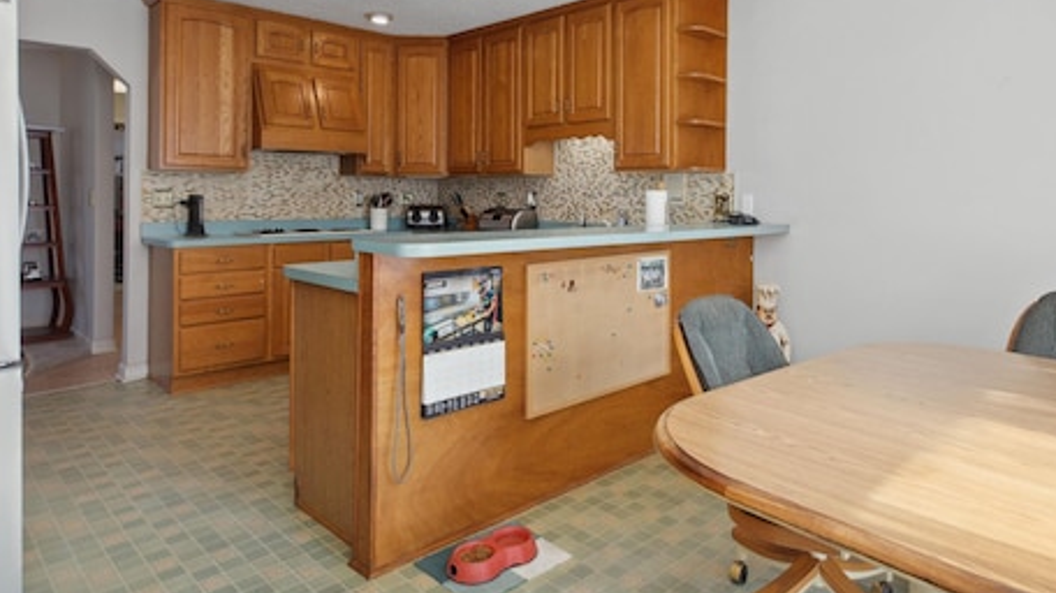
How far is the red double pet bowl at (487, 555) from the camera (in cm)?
214.5
